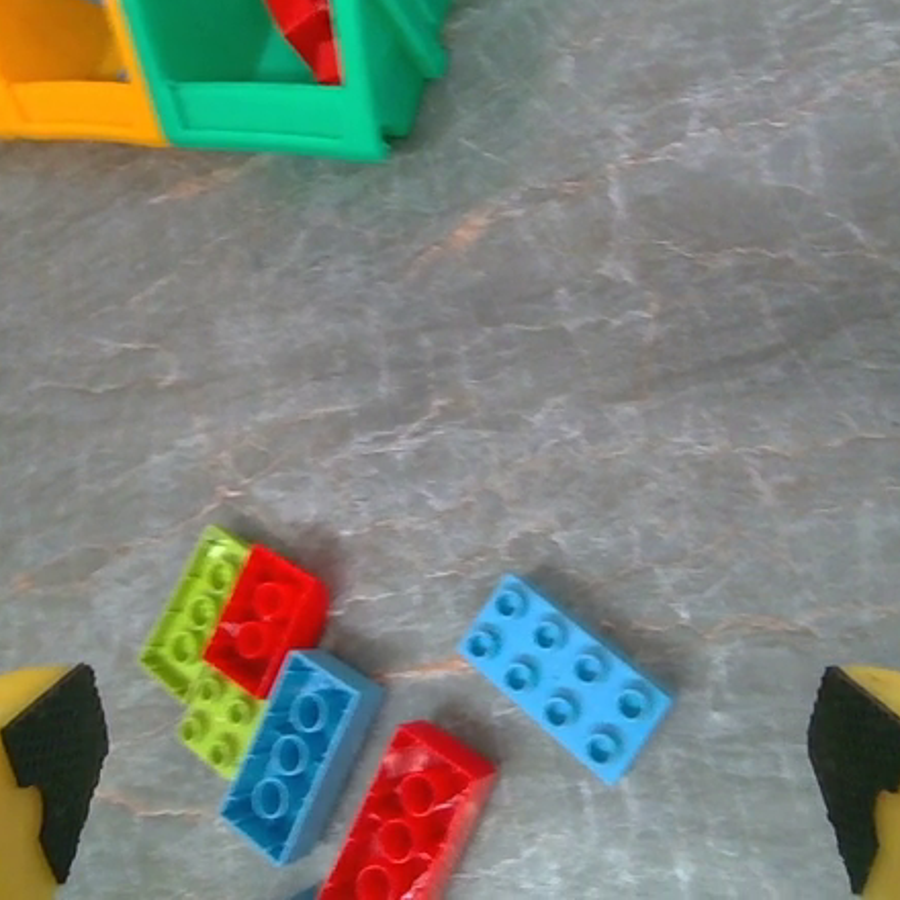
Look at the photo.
### To slide the small red lego seen at <414, 823> horizontally in the image until it touches the smaller lime green brick seen at <172, 649>, which way does the small red lego seen at <414, 823> move, right or left?
left

### From the camera's viewpoint, would 'go right of the smaller lime green brick seen at <172, 649>' be a good hint for finding the small red lego seen at <414, 823>?
yes

### If the camera had to face the green container seen at <232, 86> squarely, which way would it rotate, right or left?
left

### Scanning the photo from top to bottom, do you reach the small red lego seen at <414, 823> before the smaller lime green brick seen at <172, 649>?
no

